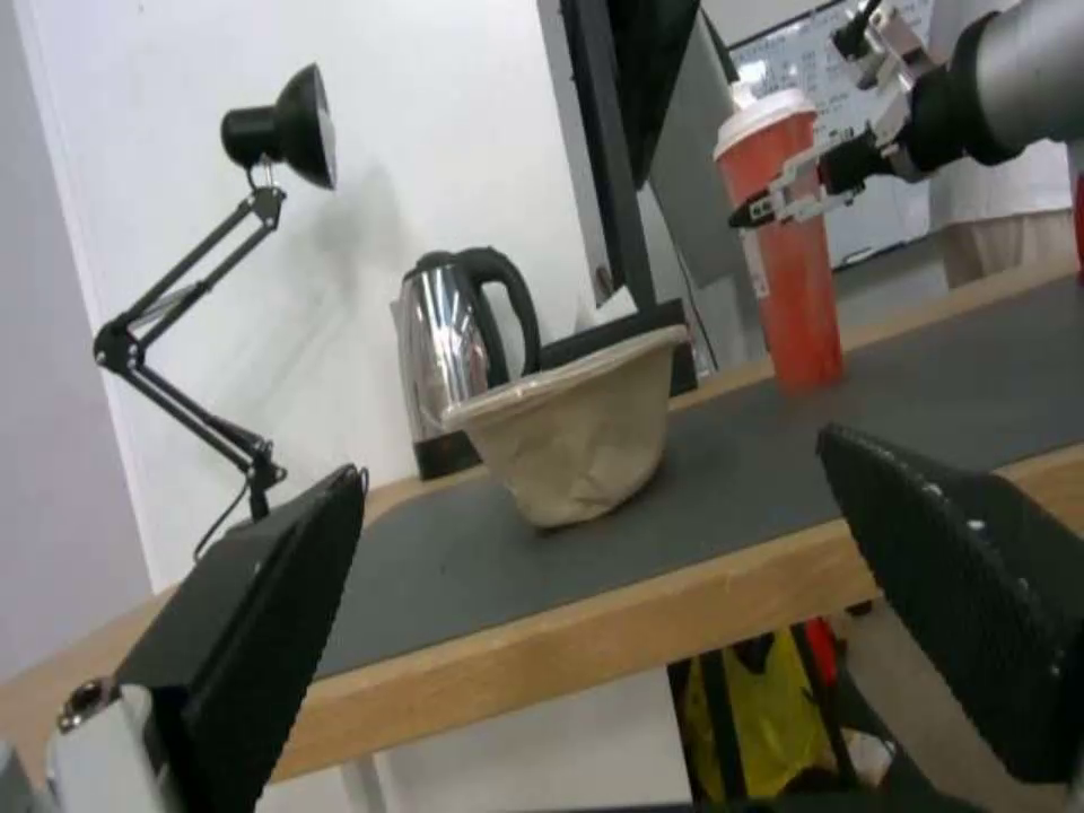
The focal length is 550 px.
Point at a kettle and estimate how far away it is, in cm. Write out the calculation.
Location: (453, 363)
Edge pixels: (400, 370), (539, 350)
Apparent span = sqrt((539 - 400)^2 + (370 - 350)^2) = 140 px
Actual span ≈ 20.3 cm
Depth = focal length * actual span / apparent span = 550 * 20.3 / 140 = 79.8 cm
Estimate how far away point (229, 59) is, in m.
0.90
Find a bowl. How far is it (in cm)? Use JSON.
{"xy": [569, 436], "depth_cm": 31.1}
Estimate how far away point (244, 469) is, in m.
0.74
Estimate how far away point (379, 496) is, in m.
0.84
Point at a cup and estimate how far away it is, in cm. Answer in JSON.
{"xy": [788, 261], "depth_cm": 51.6}
